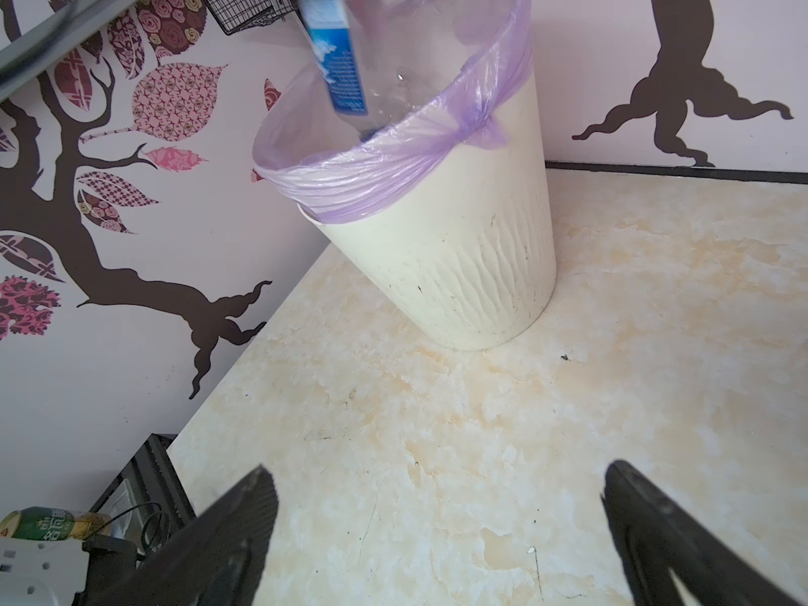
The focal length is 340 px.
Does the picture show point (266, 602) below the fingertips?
Yes.

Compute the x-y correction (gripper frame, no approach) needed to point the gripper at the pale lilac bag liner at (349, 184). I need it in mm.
Shift 57 mm left and 43 mm up.

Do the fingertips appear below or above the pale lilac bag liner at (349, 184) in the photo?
In the photo, the fingertips are below the pale lilac bag liner at (349, 184).

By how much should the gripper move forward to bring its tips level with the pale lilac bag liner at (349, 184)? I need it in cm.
17 cm in the pointing direction.

